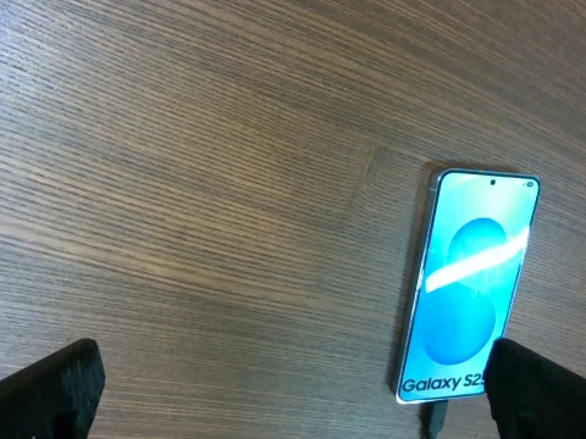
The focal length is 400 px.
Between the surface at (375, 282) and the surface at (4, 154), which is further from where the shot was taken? The surface at (375, 282) is deeper.
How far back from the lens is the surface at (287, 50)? About 180mm from the camera.
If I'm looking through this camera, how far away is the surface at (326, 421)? Depth: 240mm.
